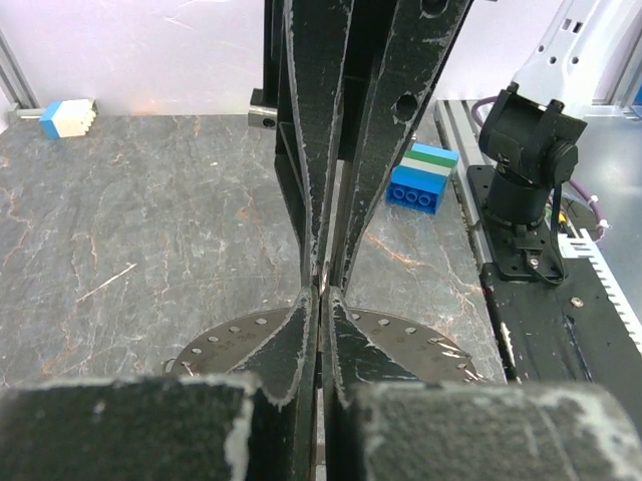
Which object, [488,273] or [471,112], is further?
[471,112]

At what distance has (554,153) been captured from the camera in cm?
38.8

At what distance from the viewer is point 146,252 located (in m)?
0.490

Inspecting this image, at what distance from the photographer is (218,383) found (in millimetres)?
34

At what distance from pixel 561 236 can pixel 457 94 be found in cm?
35.0

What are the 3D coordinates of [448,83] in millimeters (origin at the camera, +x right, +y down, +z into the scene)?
(214, -262, 721)

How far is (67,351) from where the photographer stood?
1.307ft

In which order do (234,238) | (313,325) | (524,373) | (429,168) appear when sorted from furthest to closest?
(429,168), (234,238), (524,373), (313,325)

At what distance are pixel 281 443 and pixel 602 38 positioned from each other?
0.435m

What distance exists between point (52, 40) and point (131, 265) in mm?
476

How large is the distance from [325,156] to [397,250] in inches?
13.47

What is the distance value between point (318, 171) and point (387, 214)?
38.2 cm

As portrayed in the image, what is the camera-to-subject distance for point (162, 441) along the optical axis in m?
0.031

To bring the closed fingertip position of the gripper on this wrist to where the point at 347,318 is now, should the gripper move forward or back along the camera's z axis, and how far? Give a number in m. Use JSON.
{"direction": "back", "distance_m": 0.032}

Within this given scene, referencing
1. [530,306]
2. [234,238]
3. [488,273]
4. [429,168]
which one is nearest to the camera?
[530,306]

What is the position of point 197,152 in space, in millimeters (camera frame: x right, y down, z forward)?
(-182, -129, 641)

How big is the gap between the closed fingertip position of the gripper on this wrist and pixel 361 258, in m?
0.326

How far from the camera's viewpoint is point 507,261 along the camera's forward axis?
44.8 cm

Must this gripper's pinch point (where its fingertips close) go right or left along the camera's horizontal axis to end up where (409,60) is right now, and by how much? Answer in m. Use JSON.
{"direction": "right", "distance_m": 0.028}

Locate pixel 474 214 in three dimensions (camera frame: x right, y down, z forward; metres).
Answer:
(0.184, -0.030, 0.514)

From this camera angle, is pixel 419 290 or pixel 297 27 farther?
pixel 419 290

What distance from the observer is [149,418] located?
32 millimetres

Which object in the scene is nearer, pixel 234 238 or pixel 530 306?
pixel 530 306

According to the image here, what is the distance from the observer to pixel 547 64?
0.381m

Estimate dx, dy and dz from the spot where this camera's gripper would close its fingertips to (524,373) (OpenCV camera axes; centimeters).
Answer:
(17.3, 9.4, 21.6)

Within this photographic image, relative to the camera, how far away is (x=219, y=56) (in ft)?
2.311

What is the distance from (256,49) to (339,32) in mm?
617
